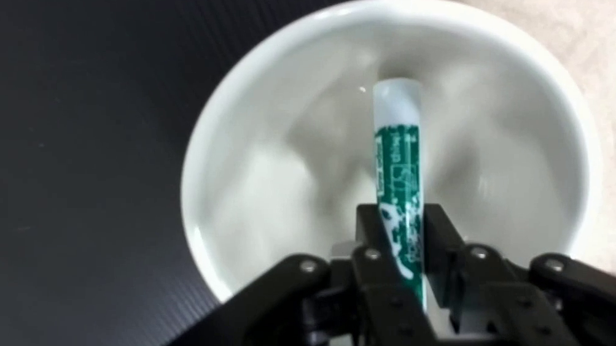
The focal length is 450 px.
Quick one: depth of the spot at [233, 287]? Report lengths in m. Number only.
0.145
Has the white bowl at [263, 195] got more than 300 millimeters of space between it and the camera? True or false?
False
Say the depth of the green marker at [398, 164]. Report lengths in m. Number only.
0.157
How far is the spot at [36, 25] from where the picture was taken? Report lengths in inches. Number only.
6.9
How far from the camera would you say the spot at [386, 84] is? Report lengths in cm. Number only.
15.8
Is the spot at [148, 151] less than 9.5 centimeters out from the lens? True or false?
False
